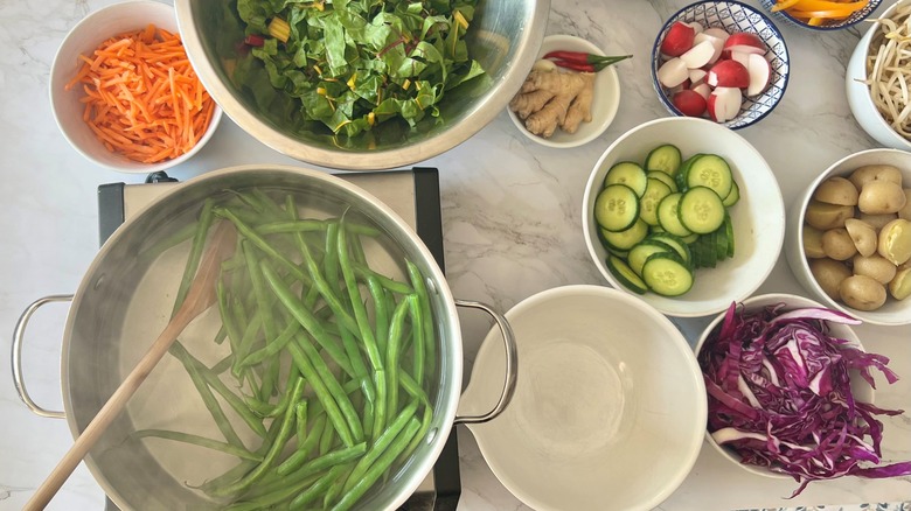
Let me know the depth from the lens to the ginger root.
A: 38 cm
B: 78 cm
B: 78 cm
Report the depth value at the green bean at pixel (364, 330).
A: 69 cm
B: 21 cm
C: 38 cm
A: 69 cm
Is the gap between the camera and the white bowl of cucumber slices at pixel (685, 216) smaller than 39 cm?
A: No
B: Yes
A: No
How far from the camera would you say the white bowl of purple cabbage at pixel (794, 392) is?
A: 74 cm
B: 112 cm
A: 74 cm
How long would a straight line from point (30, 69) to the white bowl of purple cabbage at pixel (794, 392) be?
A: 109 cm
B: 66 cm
B: 66 cm
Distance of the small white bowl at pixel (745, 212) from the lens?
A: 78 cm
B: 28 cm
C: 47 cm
A: 78 cm
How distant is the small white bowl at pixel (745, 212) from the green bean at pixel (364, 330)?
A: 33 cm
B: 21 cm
A: 33 cm
